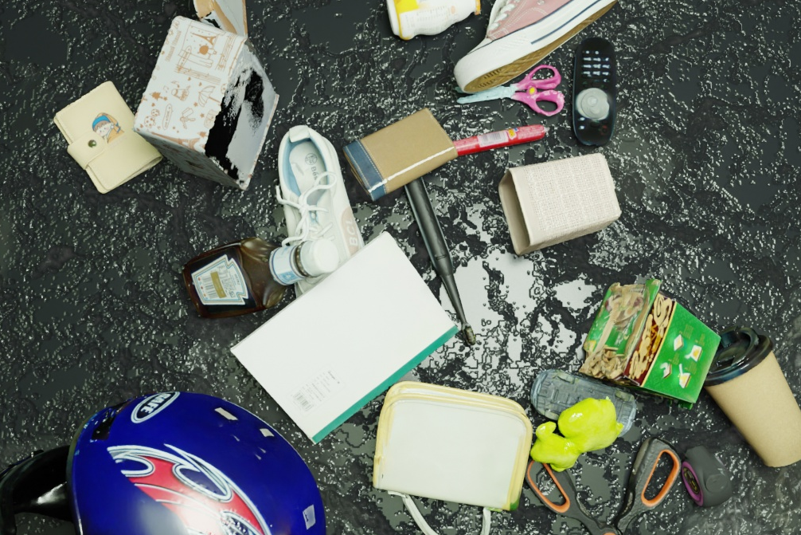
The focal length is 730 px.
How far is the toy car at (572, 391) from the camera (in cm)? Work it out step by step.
Edge pixels: (531, 388), (634, 417)
Real span across the view ≈ 12.1 cm
Apparent span = √((634 − 531)² + (417 − 388)²) = 107 px
Distance = focal length × real span / apparent span = 730 × 12.1 / 107 = 82.6 cm
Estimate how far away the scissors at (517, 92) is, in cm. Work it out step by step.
Edge pixels: (459, 97), (560, 111)
Real span across the view ≈ 12.4 cm
Apparent span = √((560 − 459)² + (111 − 97)²) = 102 px
Distance = focal length × real span / apparent span = 730 × 12.4 / 102 = 88.7 cm
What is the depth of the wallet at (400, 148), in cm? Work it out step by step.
Edge pixels: (355, 177), (445, 131)
Real span across the view ≈ 11.8 cm
Apparent span = √((445 − 355)² + (177 − 131)²) = 101 px
Distance = focal length × real span / apparent span = 730 × 11.8 / 101 = 85.3 cm
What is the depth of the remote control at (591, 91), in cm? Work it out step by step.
Edge pixels: (595, 37), (593, 146)
Real span across the view ≈ 13.3 cm
Apparent span = √((595 − 593)² + (146 − 37)²) = 109 px
Distance = focal length × real span / apparent span = 730 × 13.3 / 109 = 89.1 cm
